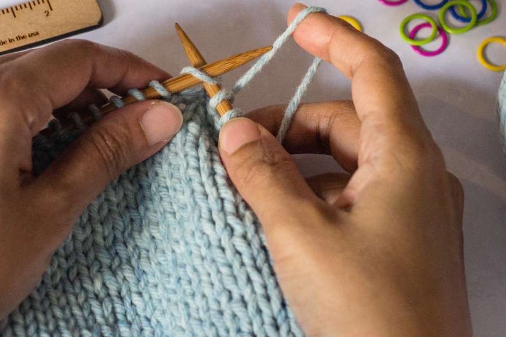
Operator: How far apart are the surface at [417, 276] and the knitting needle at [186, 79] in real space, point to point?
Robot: 10.4 cm
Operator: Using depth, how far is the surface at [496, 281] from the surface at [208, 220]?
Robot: 11.2 cm
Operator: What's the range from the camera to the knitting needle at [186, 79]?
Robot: 37.8 cm
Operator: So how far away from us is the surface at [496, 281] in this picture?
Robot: 39.5 cm
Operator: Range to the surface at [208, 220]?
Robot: 35.5 cm
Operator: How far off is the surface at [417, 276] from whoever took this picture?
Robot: 32.6 cm
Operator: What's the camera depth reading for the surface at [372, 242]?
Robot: 32.5 cm
